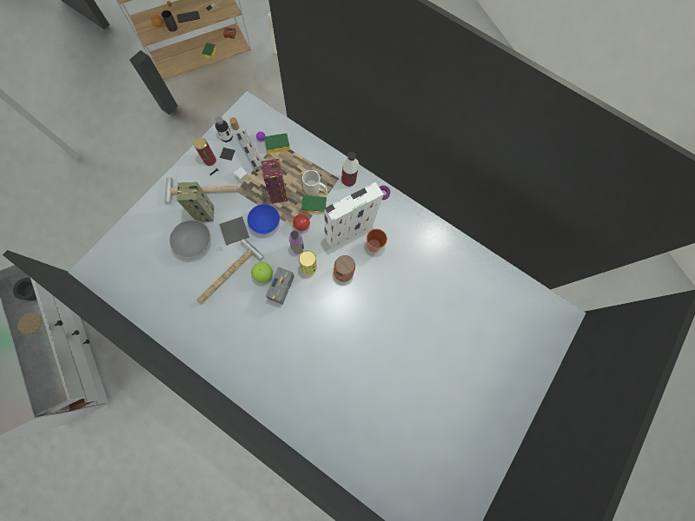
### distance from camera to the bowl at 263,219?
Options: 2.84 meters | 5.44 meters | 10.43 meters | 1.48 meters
1.48 meters

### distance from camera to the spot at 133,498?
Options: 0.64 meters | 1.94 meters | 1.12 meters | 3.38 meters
1.94 meters

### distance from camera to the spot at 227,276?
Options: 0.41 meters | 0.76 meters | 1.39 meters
1.39 meters

